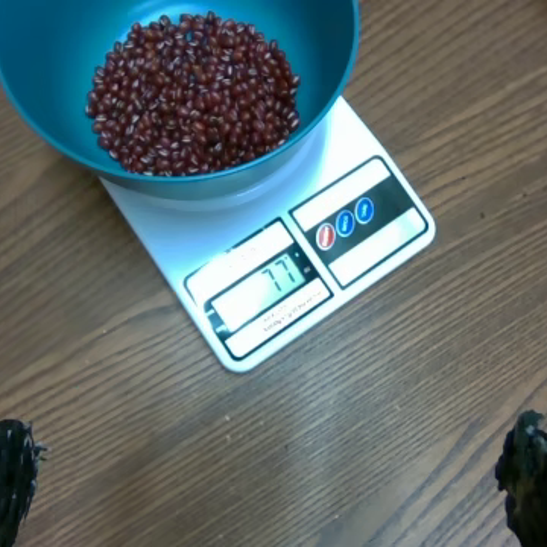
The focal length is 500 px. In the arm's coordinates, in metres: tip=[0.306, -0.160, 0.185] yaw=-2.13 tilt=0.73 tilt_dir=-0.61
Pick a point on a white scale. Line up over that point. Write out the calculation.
White scale: at (268, 252)
Spot straight below the gripper: (259, 425)
Offset right in the image: about 0.004 m
Offset up in the image: about 0.096 m
Image right, in the arm's axes = (cos(yaw), sin(yaw)) = (cos(-2.13), sin(-2.13)) = (-0.531, -0.848)
Image up, in the arm's axes = (-sin(yaw), cos(yaw)) = (0.848, -0.531)
Move = offset right * image right + offset up * image up = 0.004 * (-0.531, -0.848) + 0.096 * (0.848, -0.531) = (0.079, -0.054) m
Target = tip + move = (0.306, -0.160) + (0.079, -0.054) = (0.385, -0.214) m
Length of the move = sqrt(0.079^2 + (-0.054)^2) = 0.096 m
Lined up to begin with (within 0.02 m)? 0.096 >= 0.02, so no
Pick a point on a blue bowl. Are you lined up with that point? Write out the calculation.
Blue bowl: at (52, 37)
Spot straight below the gripper: (259, 425)
Offset right in the image: about -0.110 m
Offset up in the image: about 0.192 m
Image right, in the arm's axes = (cos(yaw), sin(yaw)) = (cos(-2.13), sin(-2.13)) = (-0.531, -0.848)
Image up, in the arm's axes = (-sin(yaw), cos(yaw)) = (0.848, -0.531)
Move = offset right * image right + offset up * image up = -0.110 * (-0.531, -0.848) + 0.192 * (0.848, -0.531) = (0.221, -0.009) m
Target = tip + move = (0.306, -0.160) + (0.221, -0.009) = (0.527, -0.169) m
Length of the move = sqrt(0.221^2 + (-0.009)^2) = 0.221 m
Lined up (within 0.02 m)? 0.221 >= 0.02, so no
